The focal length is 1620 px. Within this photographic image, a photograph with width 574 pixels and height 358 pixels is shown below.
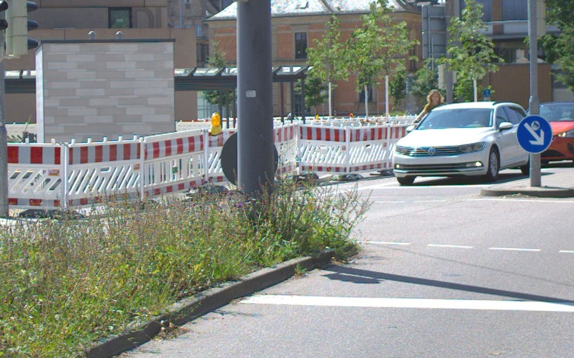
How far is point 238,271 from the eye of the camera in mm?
12507

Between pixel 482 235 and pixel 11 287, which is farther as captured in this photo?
pixel 482 235

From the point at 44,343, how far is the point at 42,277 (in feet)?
4.25

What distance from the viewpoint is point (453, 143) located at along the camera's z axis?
2907 cm

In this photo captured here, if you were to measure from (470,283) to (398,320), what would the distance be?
7.91ft

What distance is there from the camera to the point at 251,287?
1233cm

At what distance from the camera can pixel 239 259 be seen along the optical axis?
1251 centimetres

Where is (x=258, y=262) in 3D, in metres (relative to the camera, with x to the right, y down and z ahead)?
(-0.23, 0.66, 13.03)

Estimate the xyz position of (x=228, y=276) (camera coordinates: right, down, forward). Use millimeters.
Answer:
(-447, 746, 12476)

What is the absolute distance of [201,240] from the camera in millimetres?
12616

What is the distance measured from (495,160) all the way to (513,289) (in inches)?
623

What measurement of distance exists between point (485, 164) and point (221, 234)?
1704 centimetres

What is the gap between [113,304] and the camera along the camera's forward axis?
9.73 m

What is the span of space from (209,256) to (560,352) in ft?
10.1

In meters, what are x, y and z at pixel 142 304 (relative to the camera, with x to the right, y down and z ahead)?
(-0.93, 0.81, 10.47)

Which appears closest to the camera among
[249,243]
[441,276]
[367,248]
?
[249,243]

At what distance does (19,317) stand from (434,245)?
8.53 metres

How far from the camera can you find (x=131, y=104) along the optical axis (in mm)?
33372

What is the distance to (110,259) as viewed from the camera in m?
10.6

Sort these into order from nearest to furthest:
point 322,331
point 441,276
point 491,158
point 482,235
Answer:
point 322,331, point 441,276, point 482,235, point 491,158

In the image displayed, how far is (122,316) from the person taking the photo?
9671 millimetres

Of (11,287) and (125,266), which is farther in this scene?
(125,266)

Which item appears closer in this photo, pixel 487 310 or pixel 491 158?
pixel 487 310
